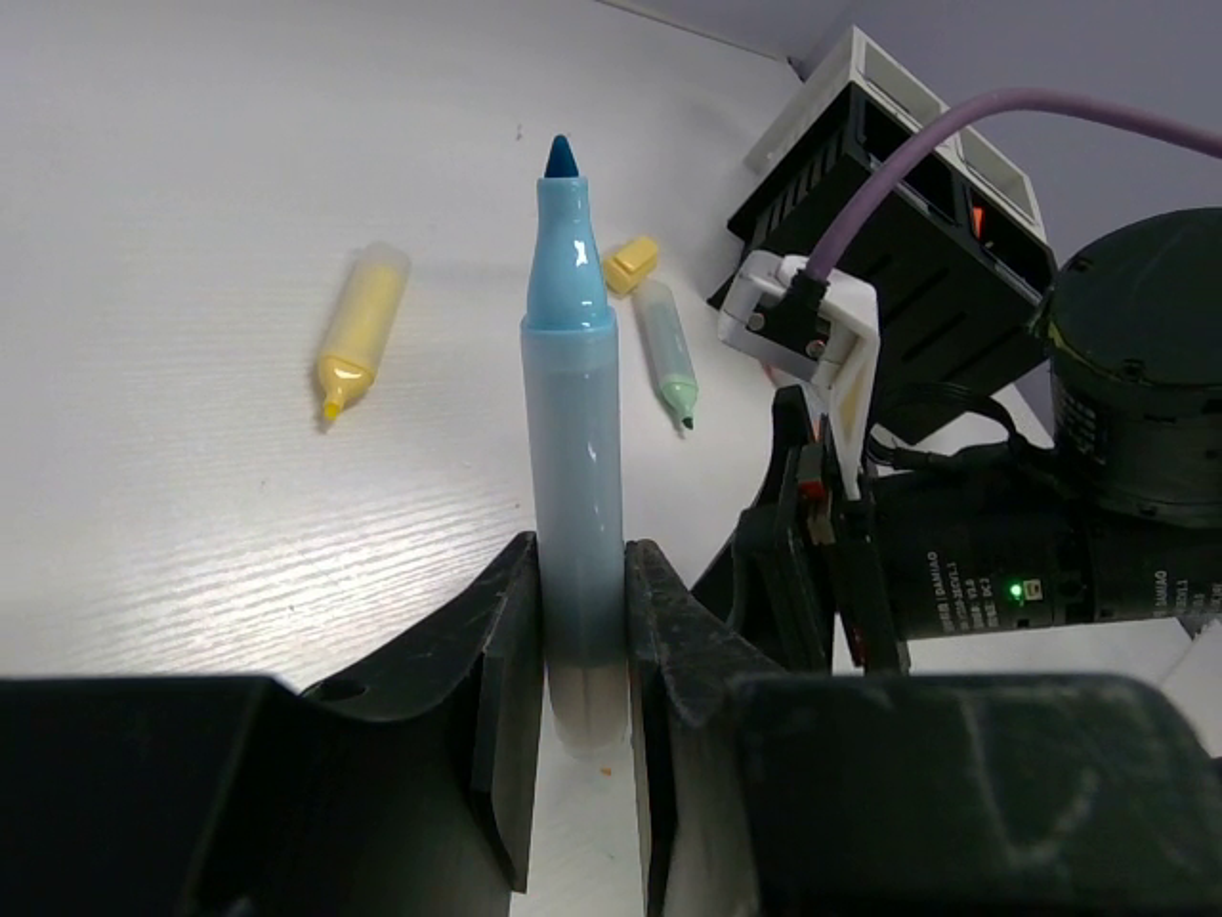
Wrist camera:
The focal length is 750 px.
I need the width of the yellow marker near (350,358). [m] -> 0.022
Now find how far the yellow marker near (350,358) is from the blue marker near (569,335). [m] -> 0.229
